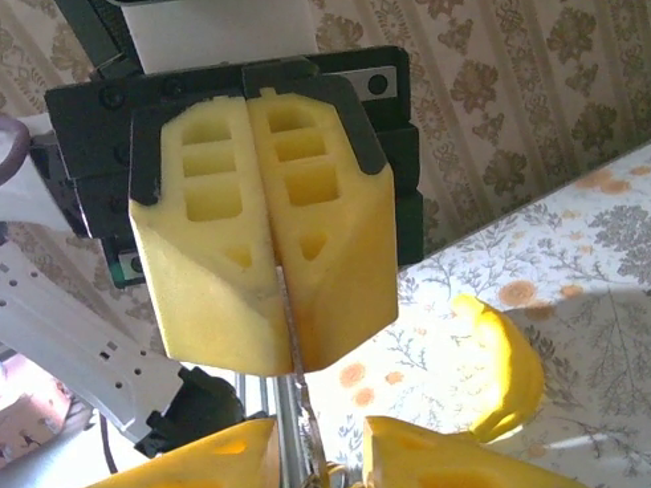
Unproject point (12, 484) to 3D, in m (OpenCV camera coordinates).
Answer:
(-0.440, 0.339, 0.710)

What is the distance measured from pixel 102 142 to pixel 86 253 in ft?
2.08

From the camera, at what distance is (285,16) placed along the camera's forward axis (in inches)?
5.55

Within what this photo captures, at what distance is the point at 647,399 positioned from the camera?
0.41m

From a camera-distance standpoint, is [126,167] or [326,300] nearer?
[326,300]

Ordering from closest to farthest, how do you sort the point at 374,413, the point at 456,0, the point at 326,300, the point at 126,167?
the point at 326,300
the point at 126,167
the point at 374,413
the point at 456,0

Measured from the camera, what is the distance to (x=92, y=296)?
0.74 meters

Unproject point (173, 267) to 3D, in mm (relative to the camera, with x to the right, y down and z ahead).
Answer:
(-27, 4, 90)

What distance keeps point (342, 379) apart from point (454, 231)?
31.8cm

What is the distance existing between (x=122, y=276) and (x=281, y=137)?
8.7 centimetres

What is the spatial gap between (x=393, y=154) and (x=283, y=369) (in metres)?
0.09

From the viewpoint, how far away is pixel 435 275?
66.5 centimetres

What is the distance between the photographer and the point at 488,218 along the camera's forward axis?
78.7 centimetres

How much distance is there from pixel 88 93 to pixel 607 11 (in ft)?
2.46

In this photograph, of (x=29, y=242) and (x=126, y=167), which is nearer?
(x=126, y=167)

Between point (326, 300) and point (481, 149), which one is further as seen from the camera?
point (481, 149)

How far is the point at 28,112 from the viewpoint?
62.4 cm

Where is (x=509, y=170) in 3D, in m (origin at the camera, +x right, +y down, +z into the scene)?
(0.268, -0.107, 0.759)

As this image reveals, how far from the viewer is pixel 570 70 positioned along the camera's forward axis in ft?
2.33

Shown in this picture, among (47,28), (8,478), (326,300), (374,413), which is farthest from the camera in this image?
(8,478)

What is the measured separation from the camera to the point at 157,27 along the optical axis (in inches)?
5.39

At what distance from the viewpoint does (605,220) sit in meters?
0.60

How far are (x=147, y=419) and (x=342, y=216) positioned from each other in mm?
375
